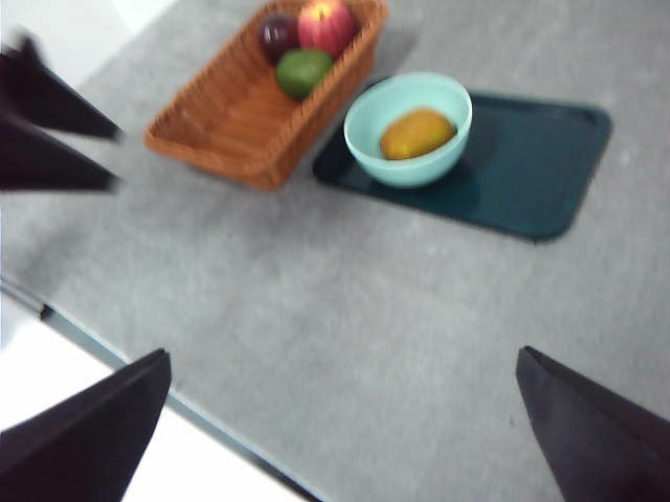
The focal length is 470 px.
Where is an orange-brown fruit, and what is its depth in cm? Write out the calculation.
Location: (418, 135)
Edge pixels: (382, 153), (446, 117)
Size in pixels = √((446 − 382)² + (153 − 117)²) = 73 px
Physical size ≈ 6.9 cm
Distance from the camera = focal length × physical size / size in pixels = 470 × 6.9 / 73 = 44.4 cm
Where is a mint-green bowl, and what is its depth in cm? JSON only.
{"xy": [403, 168], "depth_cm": 41.8}
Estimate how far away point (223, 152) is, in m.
0.569
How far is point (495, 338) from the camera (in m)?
0.361
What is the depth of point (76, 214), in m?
0.592
